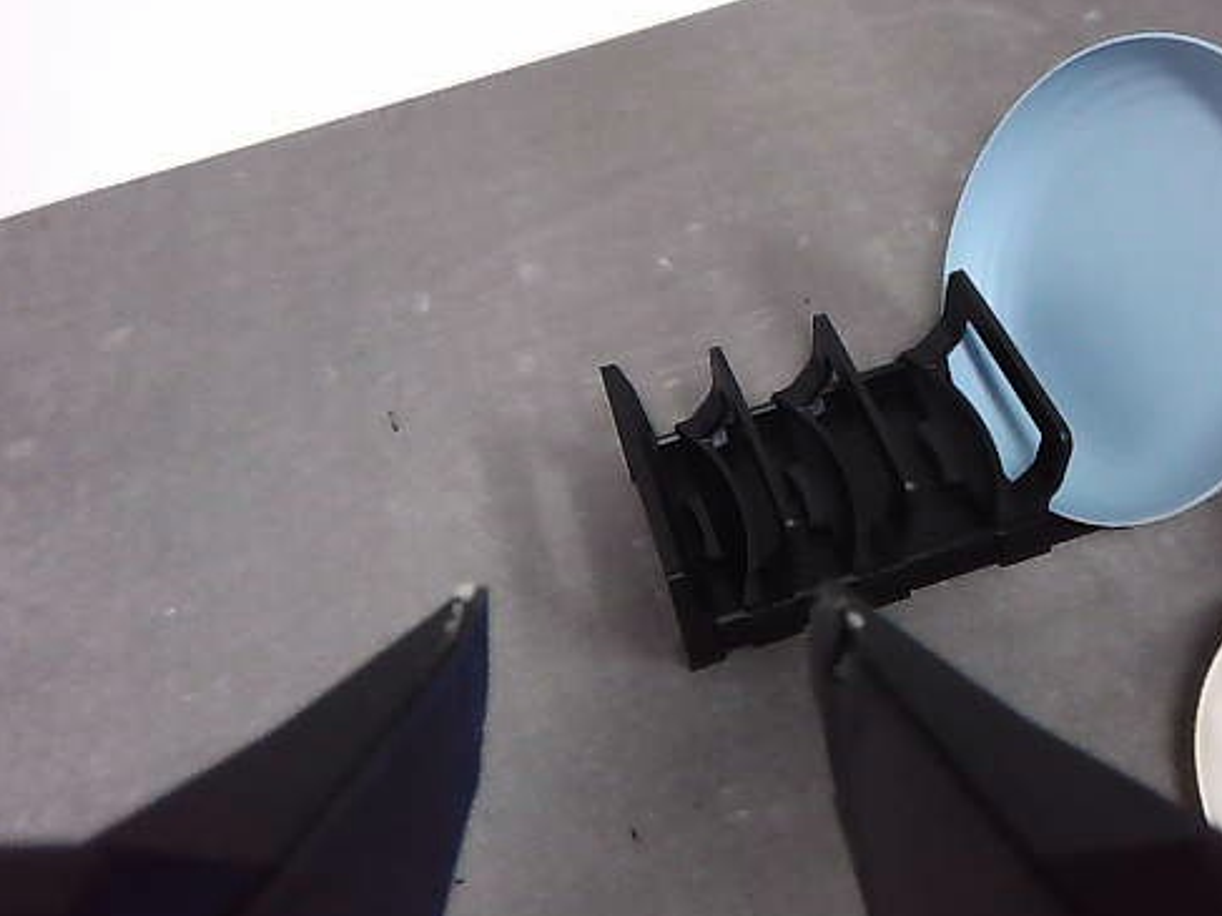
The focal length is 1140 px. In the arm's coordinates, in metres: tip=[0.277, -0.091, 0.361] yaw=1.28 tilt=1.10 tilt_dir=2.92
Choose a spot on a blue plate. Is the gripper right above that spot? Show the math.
Blue plate: pixel (1147, 269)
Where the gripper would land: below the picture
Offset right in the picture ≈ 0.178 m
Offset up in the picture ≈ 0.291 m
Picture right, in the arm's axes = (cos(yaw), sin(yaw)) = (cos(1.28), sin(1.28)) = (0.287, 0.958)
Picture up, in the arm's axes = (-sin(yaw), cos(yaw)) = (-0.958, 0.287)
Move = offset right × picture right + offset up × picture up = 0.178 × (0.287, 0.958) + 0.291 × (-0.958, 0.287) = (-0.228, 0.254) m
Goal = tip + move = (0.277, -0.091) + (-0.228, 0.254) = (0.049, 0.163) m
Distance to move = √((-0.228)² + 0.254²) = 0.341 m
Lined up (within 0.02 m)? 0.341 ≥ 0.02, so no
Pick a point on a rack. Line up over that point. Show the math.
Rack: pixel (834, 480)
Where the gripper would land: below the picture
Offset right in the picture ≈ 0.040 m
Offset up in the picture ≈ 0.257 m
Picture right, in the arm's axes = (cos(yaw), sin(yaw)) = (cos(1.28), sin(1.28)) = (0.287, 0.958)
Picture up, in the arm's axes = (-sin(yaw), cos(yaw)) = (-0.958, 0.287)
Move = offset right × picture right + offset up × picture up = 0.040 × (0.287, 0.958) + 0.257 × (-0.958, 0.287) = (-0.235, 0.112) m
Goal = tip + move = (0.277, -0.091) + (-0.235, 0.112) = (0.042, 0.021) m
Distance to move = √((-0.235)² + 0.112²) = 0.260 m
Lined up to begin with (within 0.02 m)? 0.260 ≥ 0.02, so no
